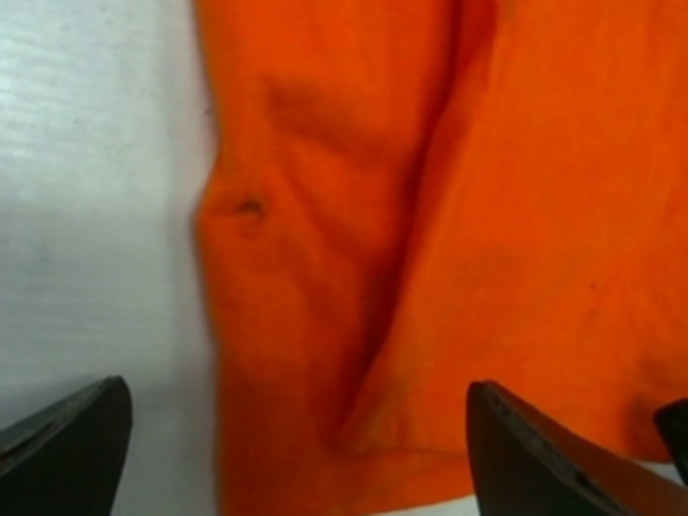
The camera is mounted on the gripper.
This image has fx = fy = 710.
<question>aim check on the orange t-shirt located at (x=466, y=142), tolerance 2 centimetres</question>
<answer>nope</answer>
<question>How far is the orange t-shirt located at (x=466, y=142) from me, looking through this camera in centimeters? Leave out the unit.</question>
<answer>17.4</answer>
